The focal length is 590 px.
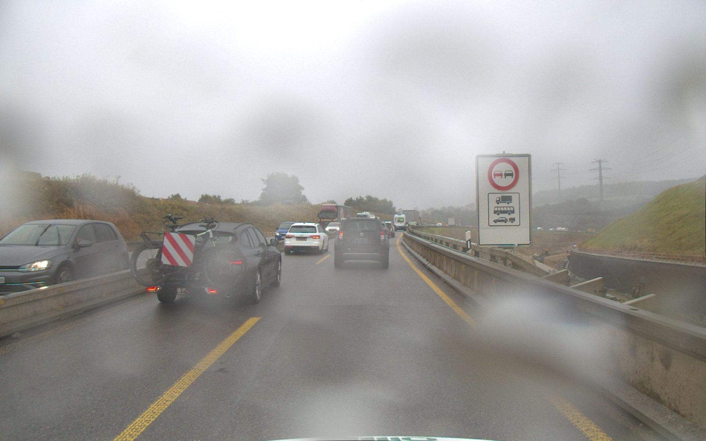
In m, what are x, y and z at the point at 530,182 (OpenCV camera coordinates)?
(3.90, -0.75, 13.47)

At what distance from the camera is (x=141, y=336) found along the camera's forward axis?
8.78 m

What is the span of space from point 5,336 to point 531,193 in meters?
10.5

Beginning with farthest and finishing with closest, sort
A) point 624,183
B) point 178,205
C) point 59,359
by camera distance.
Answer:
1. point 178,205
2. point 624,183
3. point 59,359

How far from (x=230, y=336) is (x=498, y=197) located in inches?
281

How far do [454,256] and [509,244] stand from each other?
4.13 feet

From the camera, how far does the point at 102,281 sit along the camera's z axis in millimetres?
8719

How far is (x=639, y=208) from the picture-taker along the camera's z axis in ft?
41.9

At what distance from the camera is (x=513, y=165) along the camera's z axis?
1349 centimetres

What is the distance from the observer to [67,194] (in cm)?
3981

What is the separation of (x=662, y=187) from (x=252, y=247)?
888 cm

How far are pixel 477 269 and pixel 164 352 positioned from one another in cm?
826

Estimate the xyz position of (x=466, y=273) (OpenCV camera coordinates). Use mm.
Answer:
(2459, 1234, 13529)

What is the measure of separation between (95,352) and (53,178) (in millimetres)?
35692

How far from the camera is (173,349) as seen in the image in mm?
7026

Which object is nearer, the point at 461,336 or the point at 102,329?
the point at 102,329

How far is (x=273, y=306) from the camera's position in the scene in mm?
9189

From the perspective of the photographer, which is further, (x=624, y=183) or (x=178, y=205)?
(x=178, y=205)

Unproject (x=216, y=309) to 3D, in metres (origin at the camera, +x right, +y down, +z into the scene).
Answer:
(-2.21, 1.37, 9.22)

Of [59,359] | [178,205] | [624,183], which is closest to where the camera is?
[59,359]

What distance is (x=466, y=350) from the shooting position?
1335 cm

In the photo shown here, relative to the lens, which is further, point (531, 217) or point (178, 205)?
point (178, 205)

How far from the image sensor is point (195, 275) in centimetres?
908
